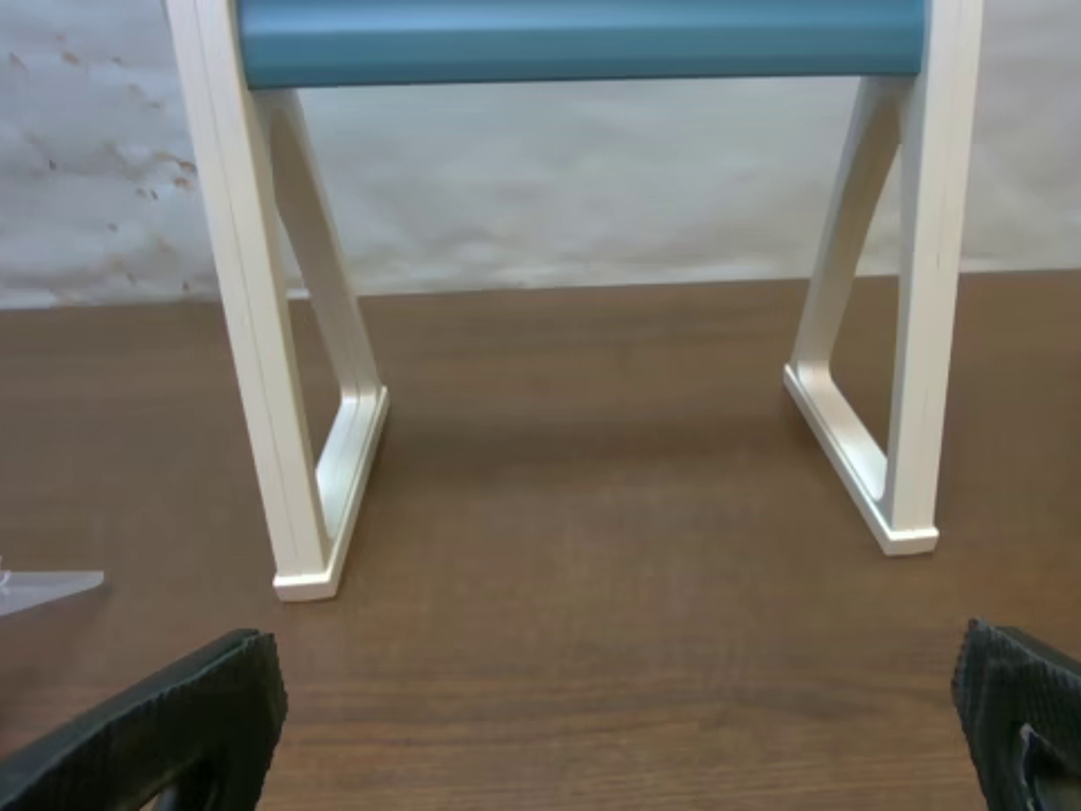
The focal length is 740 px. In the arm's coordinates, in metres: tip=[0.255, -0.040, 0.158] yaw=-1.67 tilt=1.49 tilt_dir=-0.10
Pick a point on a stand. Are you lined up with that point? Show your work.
Stand: pixel (579, 34)
Spot straight below the gripper: below the image
Error right in the image ≈ -0.022 m
Error up in the image ≈ 0.242 m
Image right, in the arm's axes = (cos(yaw), sin(yaw)) = (cos(-1.67), sin(-1.67)) = (-0.099, -0.995)
Image up, in the arm's axes = (-sin(yaw), cos(yaw)) = (0.995, -0.099)
Move = error right × image right + error up × image up = -0.022 × (-0.099, -0.995) + 0.242 × (0.995, -0.099) = (0.243, -0.002) m
New position = tip + move = (0.255, -0.040) + (0.243, -0.002) = (0.498, -0.042) m
Distance to move = √(0.243² + (-0.002)²) = 0.243 m
Lined up (within 0.02 m)? 0.243 ≥ 0.02, so no
